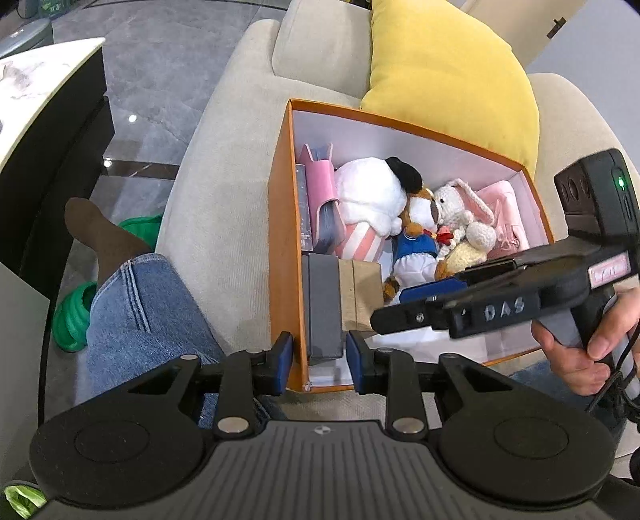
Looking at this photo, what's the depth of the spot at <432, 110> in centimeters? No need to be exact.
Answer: around 41 cm
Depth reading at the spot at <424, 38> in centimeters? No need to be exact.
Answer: around 37 cm
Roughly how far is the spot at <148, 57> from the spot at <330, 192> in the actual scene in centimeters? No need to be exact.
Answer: around 134 cm
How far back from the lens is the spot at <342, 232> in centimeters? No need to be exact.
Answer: around 26 cm
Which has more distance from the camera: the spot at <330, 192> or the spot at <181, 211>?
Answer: the spot at <181, 211>
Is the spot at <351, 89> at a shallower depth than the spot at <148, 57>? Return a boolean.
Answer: true
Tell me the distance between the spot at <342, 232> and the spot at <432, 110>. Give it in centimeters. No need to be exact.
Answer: around 32 cm
